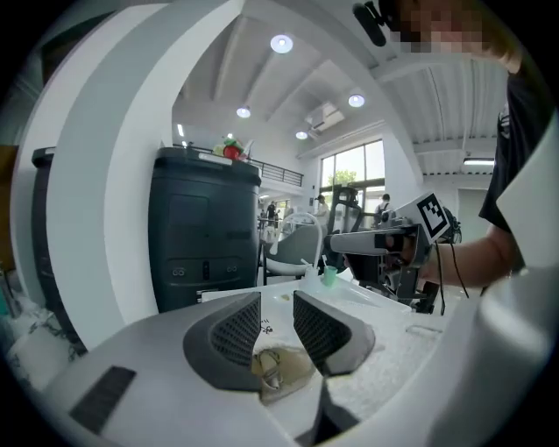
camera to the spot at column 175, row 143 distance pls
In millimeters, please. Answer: 4075 mm or so.
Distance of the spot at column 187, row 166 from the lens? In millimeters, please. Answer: Its depth is about 447 mm.
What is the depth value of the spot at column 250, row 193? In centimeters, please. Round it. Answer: Its depth is about 64 cm.
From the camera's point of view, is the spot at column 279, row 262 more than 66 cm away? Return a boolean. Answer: true
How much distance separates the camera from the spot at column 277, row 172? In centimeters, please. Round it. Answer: 651 cm or so.
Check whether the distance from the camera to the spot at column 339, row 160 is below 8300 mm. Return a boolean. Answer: true
